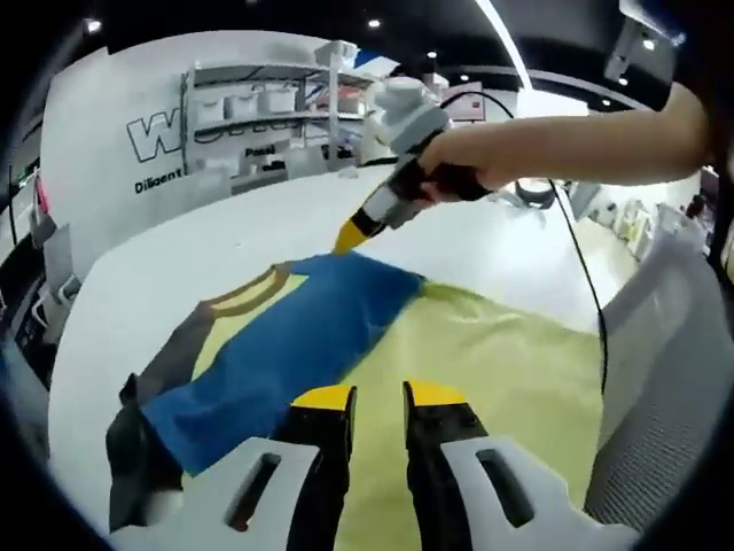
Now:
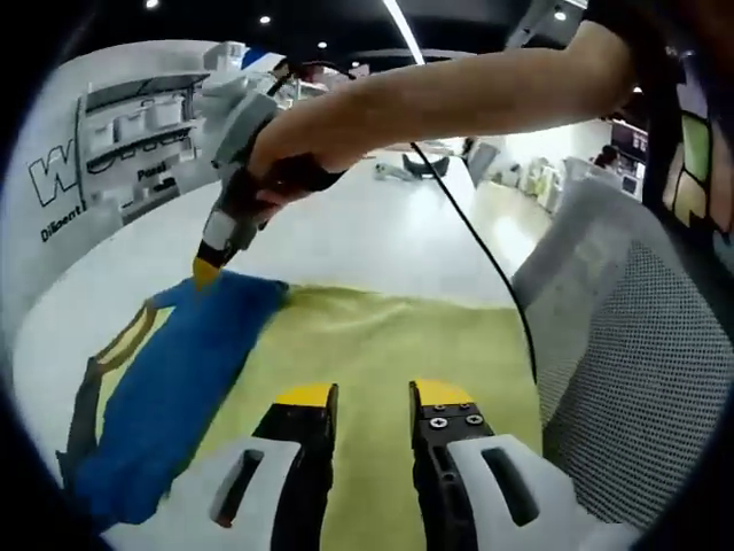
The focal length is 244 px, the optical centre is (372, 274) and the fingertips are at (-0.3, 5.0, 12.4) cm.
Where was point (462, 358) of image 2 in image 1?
[554, 368]
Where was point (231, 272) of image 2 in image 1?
[365, 256]
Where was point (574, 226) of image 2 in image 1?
[652, 278]
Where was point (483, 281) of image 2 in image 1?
[578, 308]
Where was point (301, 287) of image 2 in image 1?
[435, 282]
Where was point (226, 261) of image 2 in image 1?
[373, 235]
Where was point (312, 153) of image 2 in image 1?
[473, 167]
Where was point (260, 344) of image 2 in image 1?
[396, 325]
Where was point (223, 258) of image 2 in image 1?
[372, 231]
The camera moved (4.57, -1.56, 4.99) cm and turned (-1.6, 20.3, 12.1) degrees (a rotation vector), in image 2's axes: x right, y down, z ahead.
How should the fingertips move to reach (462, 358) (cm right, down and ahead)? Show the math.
In image 1: (554, 368)
Lens distortion: too large to triangulate
Depth by eye ≈ 18.1 cm
Right of the camera ≈ 7.4 cm
Down from the camera ≈ 6.8 cm
From the fingertips = (right, down, depth) - fingertips = (7.4, 6.8, 18.1) - (-0.3, 5.0, 12.4) = (7.7, 1.8, 5.7) cm
Would closing now pinch that exact spot? no
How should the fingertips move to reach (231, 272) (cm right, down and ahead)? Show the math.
In image 1: (365, 256)
Lens distortion: too large to triangulate
Depth by eye ≈ 26.8 cm
Right of the camera ≈ -17.7 cm
Down from the camera ≈ -0.3 cm
From the fingertips = (right, down, depth) - fingertips = (-17.7, -0.3, 26.8) - (-0.3, 5.0, 12.4) = (-17.4, -5.3, 14.4) cm
Would closing now pinch that exact spot? no
